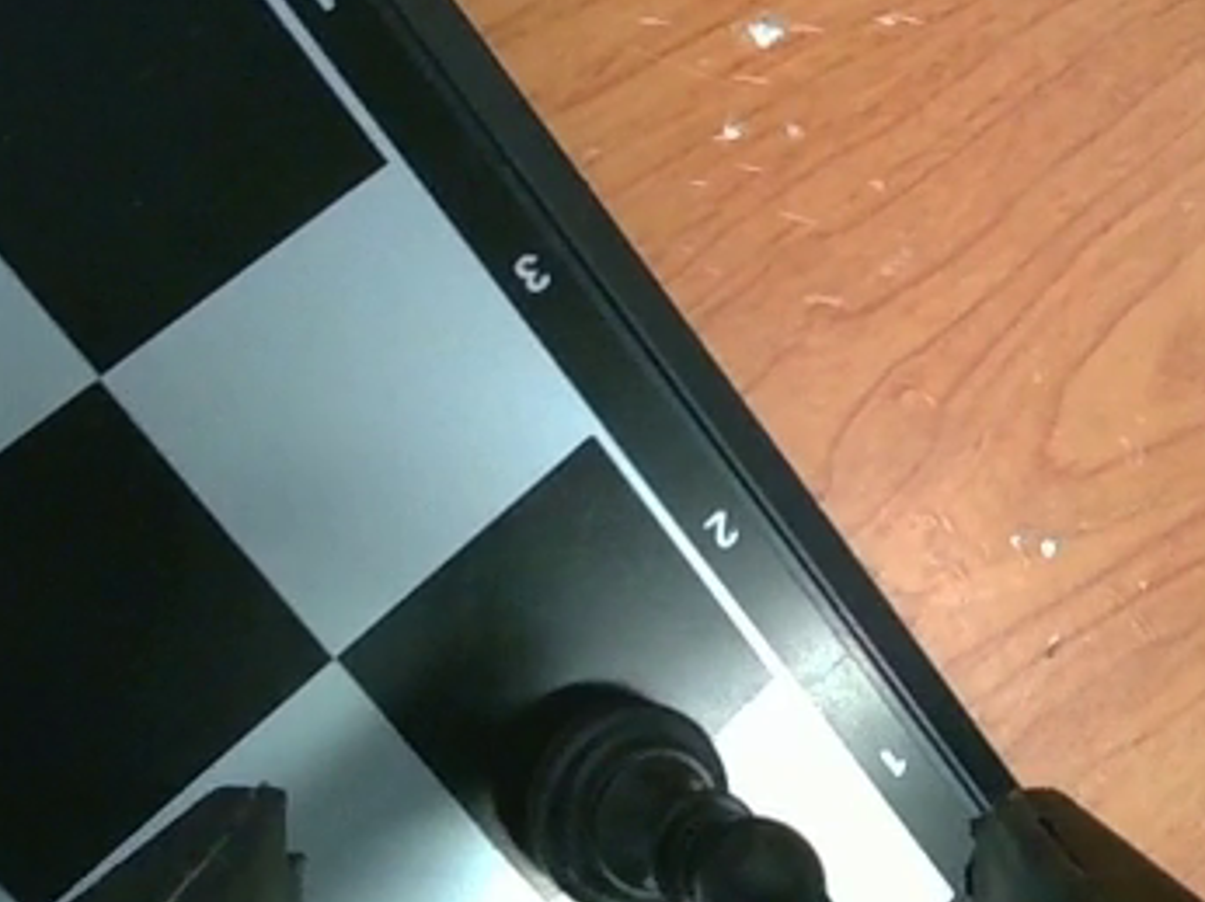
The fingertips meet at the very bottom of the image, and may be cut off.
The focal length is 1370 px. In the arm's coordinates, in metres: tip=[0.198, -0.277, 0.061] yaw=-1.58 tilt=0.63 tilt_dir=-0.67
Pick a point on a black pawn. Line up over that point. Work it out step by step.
Black pawn: at (618, 802)
Spot straight below the gripper: (493, 778)
Gap right in the picture: about 0.008 m
Gap up in the picture: about -0.001 m
Picture right, in the arm's axes = (cos(yaw), sin(yaw)) = (cos(-1.58), sin(-1.58)) = (-0.009, -1.000)
Picture up, in the arm's axes = (-sin(yaw), cos(yaw)) = (1.000, -0.009)
Move = gap right * picture right + gap up * picture up = 0.008 * (-0.009, -1.000) + (-0.001) * (1.000, -0.009) = (-0.001, -0.008) m
New position = tip + move = (0.198, -0.277) + (-0.001, -0.008) = (0.197, -0.285) m
Length of the move = sqrt((-0.001)^2 + (-0.008)^2) = 0.008 m
Already lined up (within 0.02 m)? 0.008 < 0.02, so yes
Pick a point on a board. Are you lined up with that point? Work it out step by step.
Board: at (99, 384)
Spot straight below the gripper: (493, 778)
Gap right in the picture: about -0.034 m
Gap up in the picture: about 0.036 m
Picture right, in the arm's axes = (cos(yaw), sin(yaw)) = (cos(-1.58), sin(-1.58)) = (-0.009, -1.000)
Picture up, in the arm's axes = (-sin(yaw), cos(yaw)) = (1.000, -0.009)
Move = gap right * picture right + gap up * picture up = -0.034 * (-0.009, -1.000) + 0.036 * (1.000, -0.009) = (0.036, 0.034) m
New position = tip + move = (0.198, -0.277) + (0.036, 0.034) = (0.234, -0.243) m
Length of the move = sqrt(0.036^2 + 0.034^2) = 0.050 m
Lined up (within 0.02 m)? 0.050 >= 0.02, so no
